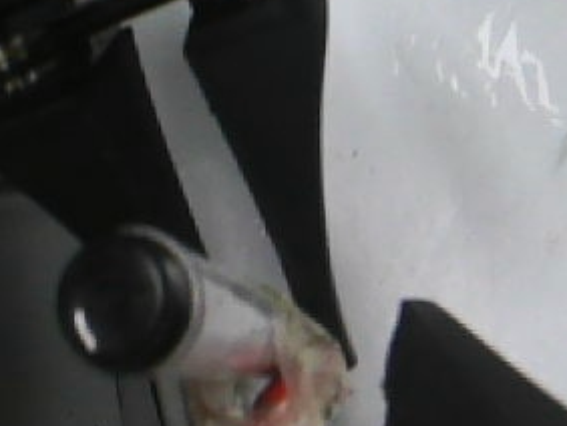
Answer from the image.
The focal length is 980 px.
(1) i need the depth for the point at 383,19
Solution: 13.7 inches
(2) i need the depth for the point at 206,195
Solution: 14.5 inches
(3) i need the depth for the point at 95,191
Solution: 6.2 inches
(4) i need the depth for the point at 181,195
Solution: 6.9 inches
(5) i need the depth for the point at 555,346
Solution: 11.2 inches
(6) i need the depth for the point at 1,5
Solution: 5.6 inches
